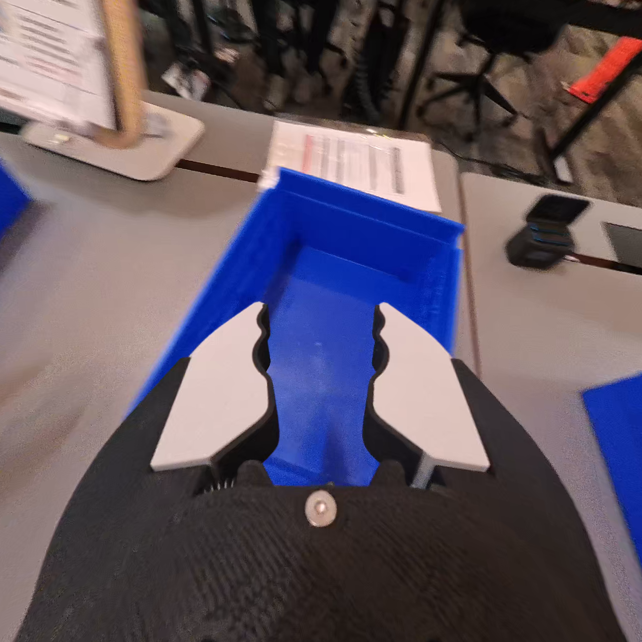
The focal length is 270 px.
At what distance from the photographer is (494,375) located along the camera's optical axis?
354 millimetres

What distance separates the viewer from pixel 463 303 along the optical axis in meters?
0.396

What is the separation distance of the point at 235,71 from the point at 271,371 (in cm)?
234.6

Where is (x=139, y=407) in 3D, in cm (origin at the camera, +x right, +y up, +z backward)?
(-5.0, -2.4, -7.4)

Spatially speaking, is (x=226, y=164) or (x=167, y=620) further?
(x=226, y=164)

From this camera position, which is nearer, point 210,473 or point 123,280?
point 210,473

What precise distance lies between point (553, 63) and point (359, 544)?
3843 mm

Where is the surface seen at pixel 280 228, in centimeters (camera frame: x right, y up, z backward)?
(-5.1, 11.5, -33.3)

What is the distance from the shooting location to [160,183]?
1.323 ft

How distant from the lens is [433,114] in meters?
1.840

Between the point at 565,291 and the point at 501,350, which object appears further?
the point at 565,291

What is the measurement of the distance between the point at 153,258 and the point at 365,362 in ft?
0.990

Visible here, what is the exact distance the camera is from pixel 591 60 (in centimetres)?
247.4

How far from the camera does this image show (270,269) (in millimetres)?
345

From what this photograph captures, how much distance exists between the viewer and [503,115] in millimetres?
1911

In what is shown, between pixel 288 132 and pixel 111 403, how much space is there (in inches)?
19.43

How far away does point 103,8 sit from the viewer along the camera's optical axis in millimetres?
237

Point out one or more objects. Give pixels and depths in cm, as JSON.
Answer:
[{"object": "blue bin", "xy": [347, 264], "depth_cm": 37.5}, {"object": "glossy sleeved paper sheet", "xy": [364, 159], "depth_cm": 47.2}]
